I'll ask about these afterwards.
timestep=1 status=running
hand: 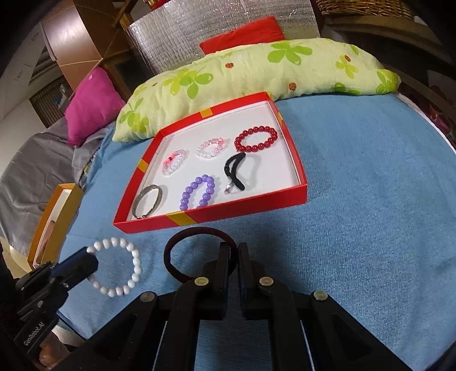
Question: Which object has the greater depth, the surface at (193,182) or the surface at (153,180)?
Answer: The surface at (153,180).

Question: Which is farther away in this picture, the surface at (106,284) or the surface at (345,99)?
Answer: The surface at (345,99).

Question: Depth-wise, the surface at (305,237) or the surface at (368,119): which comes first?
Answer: The surface at (305,237).

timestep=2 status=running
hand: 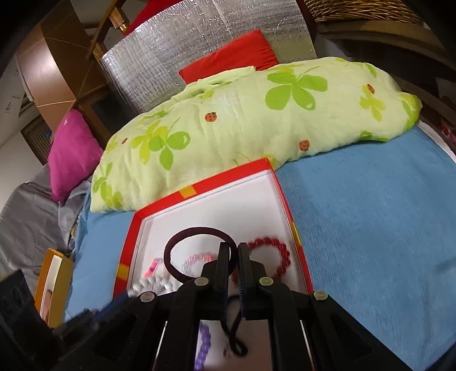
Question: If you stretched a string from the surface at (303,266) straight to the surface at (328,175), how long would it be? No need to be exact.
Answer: Around 0.14 meters.

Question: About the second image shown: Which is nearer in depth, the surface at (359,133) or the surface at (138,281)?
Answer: The surface at (359,133).

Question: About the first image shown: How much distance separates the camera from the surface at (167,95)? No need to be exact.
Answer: Around 0.36 meters.

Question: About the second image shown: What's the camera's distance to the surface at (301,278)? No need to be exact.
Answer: Around 0.15 meters.

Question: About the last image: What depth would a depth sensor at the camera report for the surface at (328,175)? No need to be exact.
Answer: Around 0.22 meters.

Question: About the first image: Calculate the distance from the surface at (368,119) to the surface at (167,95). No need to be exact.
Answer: Around 0.44 meters.

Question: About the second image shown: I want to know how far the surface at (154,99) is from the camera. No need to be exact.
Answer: Around 0.74 meters.

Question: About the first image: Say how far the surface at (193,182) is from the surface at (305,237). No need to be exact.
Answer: Around 0.16 meters.

